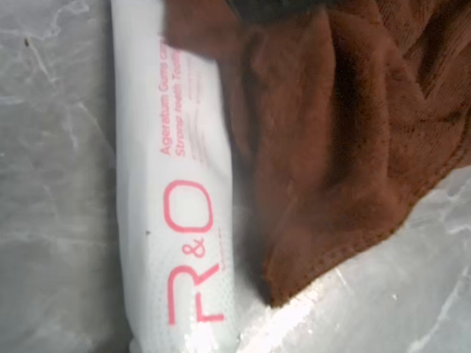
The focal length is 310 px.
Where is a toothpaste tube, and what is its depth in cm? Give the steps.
Location: (173, 150)
Opposite edges: (117, 201), (231, 196)
Span in the image = √((231 - 117)² + (201 - 196)²) = 114 px
Physical span ≈ 3.5 cm
Distance from the camera = focal length · physical span / span in the image = 310 · 3.5 / 114 = 9.5 cm
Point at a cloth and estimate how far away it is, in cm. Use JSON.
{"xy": [406, 82], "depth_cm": 11.9}
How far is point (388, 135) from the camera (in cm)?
10.5
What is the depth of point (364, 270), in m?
0.12
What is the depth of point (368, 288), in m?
0.12
